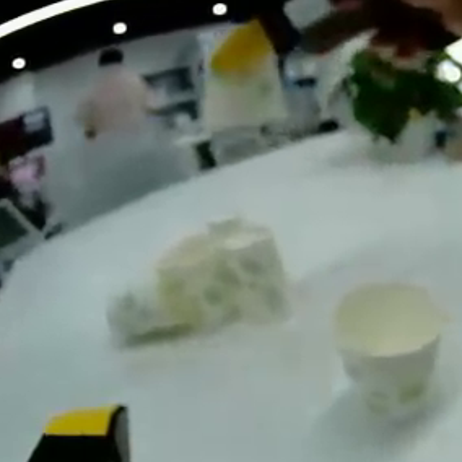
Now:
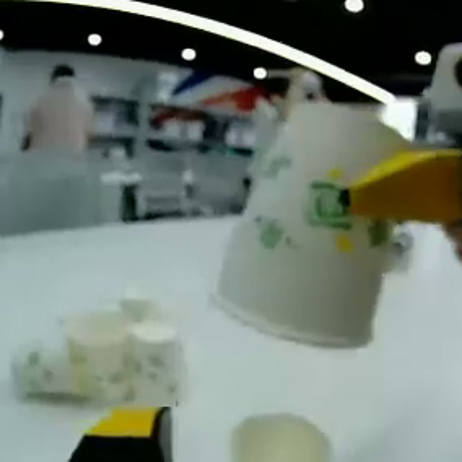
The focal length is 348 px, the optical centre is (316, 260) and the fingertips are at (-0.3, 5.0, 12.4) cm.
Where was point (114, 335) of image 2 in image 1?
[205, 253]
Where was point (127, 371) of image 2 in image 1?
[225, 286]
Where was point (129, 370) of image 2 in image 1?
[226, 284]
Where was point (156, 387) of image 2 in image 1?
[257, 295]
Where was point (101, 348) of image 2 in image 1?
[193, 268]
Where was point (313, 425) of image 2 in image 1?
[420, 287]
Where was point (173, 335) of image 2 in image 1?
[265, 238]
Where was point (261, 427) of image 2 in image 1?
[363, 299]
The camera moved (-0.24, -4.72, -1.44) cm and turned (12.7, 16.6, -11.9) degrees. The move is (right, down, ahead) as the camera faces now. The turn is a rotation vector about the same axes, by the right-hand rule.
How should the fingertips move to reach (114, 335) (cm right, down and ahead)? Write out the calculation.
Same point in image 1: (205, 253)
Lens distortion: too large to triangulate
Depth by eye ≈ 29.8 cm
Right of the camera ≈ -20.1 cm
Down from the camera ≈ 7.5 cm
From the fingertips = (right, down, depth) − fingertips = (-20.1, 7.5, 29.8) − (-0.3, 5.0, 12.4) = (-19.8, 2.5, 17.4) cm
Between the fingers? no
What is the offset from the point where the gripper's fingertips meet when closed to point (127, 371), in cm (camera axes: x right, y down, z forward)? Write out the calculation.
Same point in image 1: (225, 286)
Lens distortion: too large to triangulate
Depth by eye ≈ 30.2 cm
Right of the camera ≈ -19.1 cm
Down from the camera ≈ 11.3 cm
From the fingertips = (right, down, depth) − fingertips = (-19.1, 11.3, 30.2) − (-0.3, 5.0, 12.4) = (-18.8, 6.3, 17.8) cm
Between the fingers? no
